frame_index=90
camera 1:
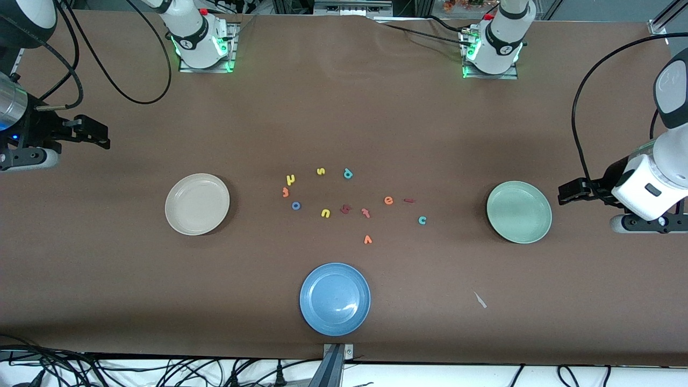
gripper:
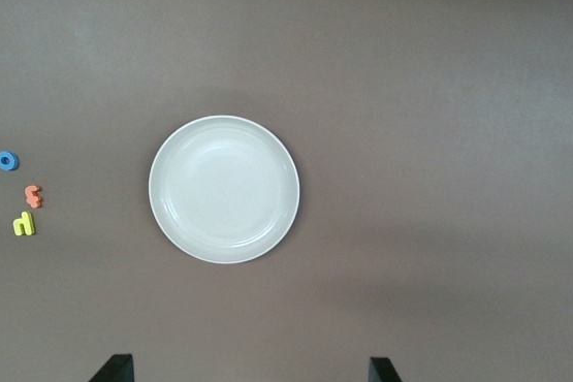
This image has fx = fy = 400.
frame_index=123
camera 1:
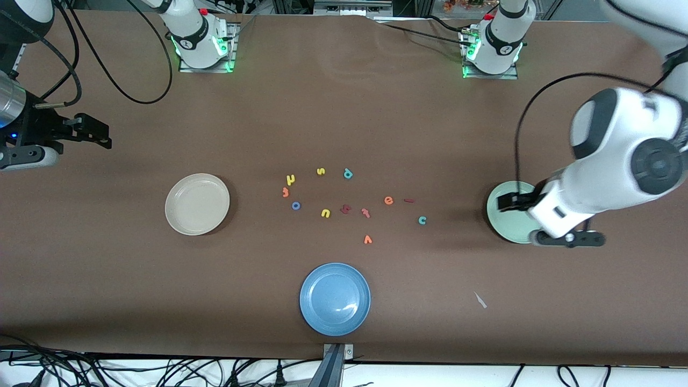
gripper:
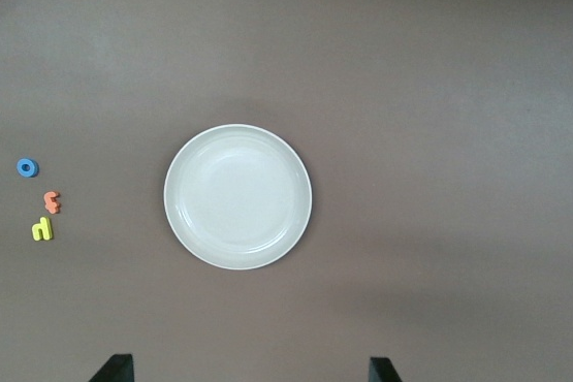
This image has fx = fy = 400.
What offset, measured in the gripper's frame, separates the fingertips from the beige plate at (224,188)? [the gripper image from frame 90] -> Left by 63 millimetres, then up by 59 millimetres, then forward by 393 millimetres
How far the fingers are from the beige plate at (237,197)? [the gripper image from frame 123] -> 406 millimetres
